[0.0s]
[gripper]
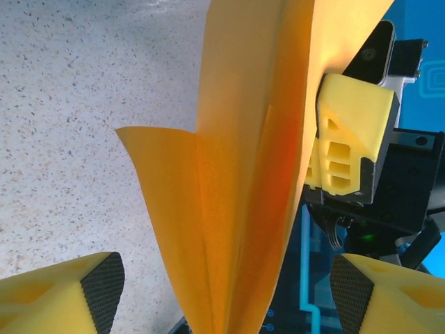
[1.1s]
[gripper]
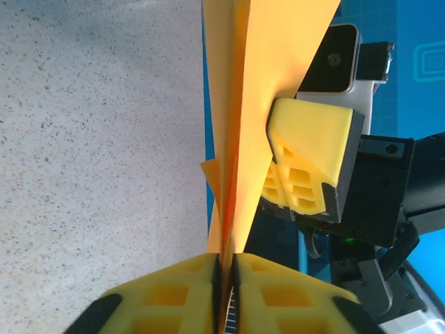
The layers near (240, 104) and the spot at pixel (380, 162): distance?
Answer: 11.8 centimeters.
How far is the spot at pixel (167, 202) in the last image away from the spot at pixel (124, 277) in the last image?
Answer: 14.2 centimeters.
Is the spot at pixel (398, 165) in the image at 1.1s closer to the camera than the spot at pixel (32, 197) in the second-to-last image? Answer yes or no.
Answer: Yes.
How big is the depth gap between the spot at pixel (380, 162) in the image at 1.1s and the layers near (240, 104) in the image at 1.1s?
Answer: 7.6 centimeters.
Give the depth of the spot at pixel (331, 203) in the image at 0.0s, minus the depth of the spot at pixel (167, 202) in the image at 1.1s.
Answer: -29.6 centimeters.
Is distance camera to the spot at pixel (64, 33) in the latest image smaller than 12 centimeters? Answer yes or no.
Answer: No.
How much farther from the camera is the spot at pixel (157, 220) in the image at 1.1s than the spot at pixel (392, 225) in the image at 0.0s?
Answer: 28.3 centimeters.
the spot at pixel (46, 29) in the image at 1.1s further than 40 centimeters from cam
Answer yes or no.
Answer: No.
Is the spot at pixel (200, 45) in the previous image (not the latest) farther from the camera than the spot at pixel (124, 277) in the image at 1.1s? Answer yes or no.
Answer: Yes.
